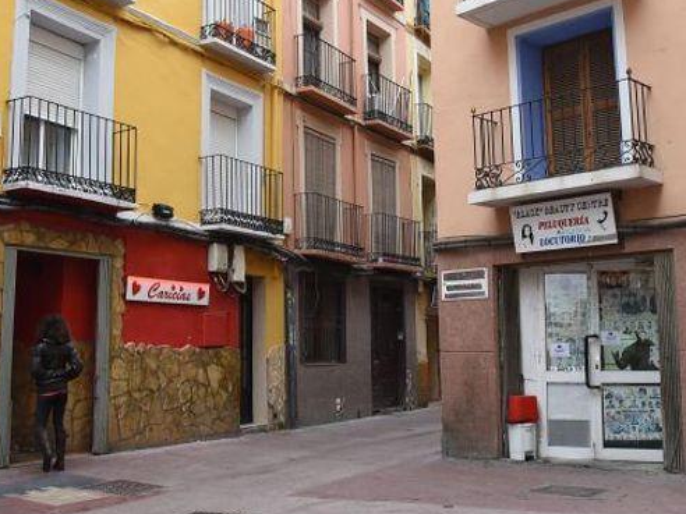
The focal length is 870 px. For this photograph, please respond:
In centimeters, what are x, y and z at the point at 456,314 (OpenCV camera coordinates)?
(145, 73, 1116)

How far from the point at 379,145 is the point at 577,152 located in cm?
886

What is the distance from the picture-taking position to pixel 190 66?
1379cm

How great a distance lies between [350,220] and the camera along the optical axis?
1748 cm

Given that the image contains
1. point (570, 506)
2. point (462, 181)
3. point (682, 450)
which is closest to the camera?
point (570, 506)

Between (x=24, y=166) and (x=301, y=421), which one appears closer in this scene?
(x=24, y=166)

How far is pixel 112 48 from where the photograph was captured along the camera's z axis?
40.2 feet

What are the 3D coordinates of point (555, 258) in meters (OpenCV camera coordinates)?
(2.52, 0.01, 10.40)

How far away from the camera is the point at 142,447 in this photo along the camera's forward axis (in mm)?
12358

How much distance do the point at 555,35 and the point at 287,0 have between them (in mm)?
6989

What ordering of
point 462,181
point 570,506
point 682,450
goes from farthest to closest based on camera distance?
point 462,181 → point 682,450 → point 570,506

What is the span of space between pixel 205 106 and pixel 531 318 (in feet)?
21.1

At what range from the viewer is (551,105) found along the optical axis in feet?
35.3

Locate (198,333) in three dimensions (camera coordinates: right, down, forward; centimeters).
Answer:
(-226, 120, 1355)

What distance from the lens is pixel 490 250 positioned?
36.0 feet

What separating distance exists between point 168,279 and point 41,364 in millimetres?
3259

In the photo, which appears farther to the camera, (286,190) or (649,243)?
(286,190)

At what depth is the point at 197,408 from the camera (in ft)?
43.8

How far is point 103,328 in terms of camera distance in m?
11.9

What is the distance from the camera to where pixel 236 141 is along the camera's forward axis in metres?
15.3

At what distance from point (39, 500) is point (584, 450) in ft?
19.9

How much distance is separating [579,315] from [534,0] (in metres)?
3.81
